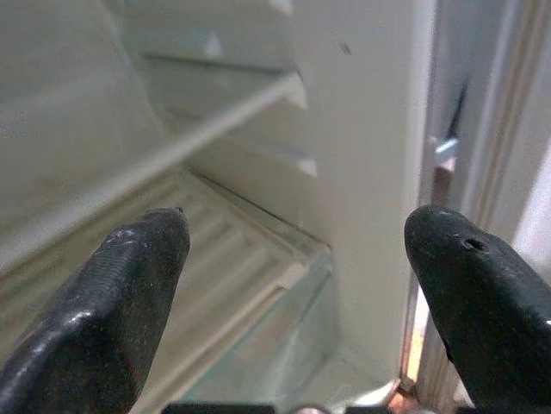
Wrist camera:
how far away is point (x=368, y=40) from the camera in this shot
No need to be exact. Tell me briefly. Roughly 192 mm from the viewpoint.
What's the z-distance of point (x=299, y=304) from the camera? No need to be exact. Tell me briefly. Roughly 384 mm from the viewpoint.
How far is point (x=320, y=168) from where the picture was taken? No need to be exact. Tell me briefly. 284 mm, roughly.
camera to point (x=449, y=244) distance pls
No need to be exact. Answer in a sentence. I'd estimate 78 mm.
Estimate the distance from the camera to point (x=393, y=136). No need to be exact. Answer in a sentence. That's 222 mm.
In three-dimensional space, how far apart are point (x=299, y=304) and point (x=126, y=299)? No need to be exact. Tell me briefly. Close to 338 mm.
